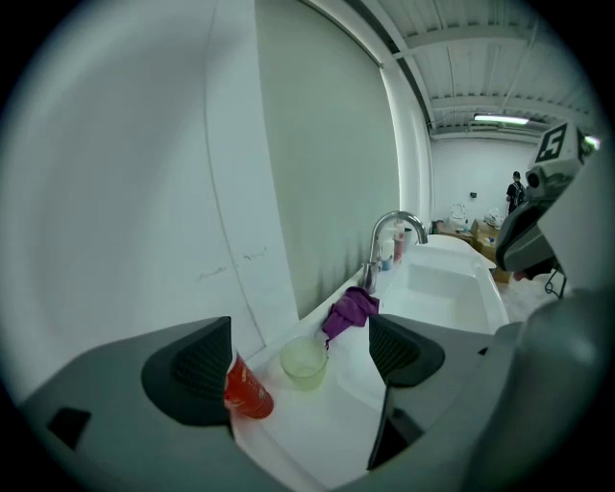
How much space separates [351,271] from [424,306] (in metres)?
0.396

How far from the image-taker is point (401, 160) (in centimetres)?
114.2

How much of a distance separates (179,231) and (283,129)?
0.418m

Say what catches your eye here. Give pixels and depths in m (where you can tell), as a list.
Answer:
- chrome faucet [374,249]: 0.410 m
- crumpled purple cloth [350,309]: 0.347 m
- pale green translucent cup [305,362]: 0.258 m
- red bottle [248,390]
- sink tabletop [317,423]

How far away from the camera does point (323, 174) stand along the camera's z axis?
0.517 m

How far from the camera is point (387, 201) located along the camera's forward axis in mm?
1014

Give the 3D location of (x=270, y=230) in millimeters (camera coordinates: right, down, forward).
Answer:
(-62, -29, 253)

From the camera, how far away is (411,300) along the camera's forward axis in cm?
52.6

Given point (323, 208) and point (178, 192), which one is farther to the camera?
point (323, 208)

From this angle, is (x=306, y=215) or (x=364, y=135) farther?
(x=364, y=135)

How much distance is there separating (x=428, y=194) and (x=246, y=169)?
266.2 cm

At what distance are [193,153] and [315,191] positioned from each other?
40.8 centimetres

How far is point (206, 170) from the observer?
17.0cm

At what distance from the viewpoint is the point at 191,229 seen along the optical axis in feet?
0.565

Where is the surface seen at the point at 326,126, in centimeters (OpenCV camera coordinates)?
(8.4, -48.7, 48.6)

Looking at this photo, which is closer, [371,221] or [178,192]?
[178,192]

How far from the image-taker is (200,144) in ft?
0.511

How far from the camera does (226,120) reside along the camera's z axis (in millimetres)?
168
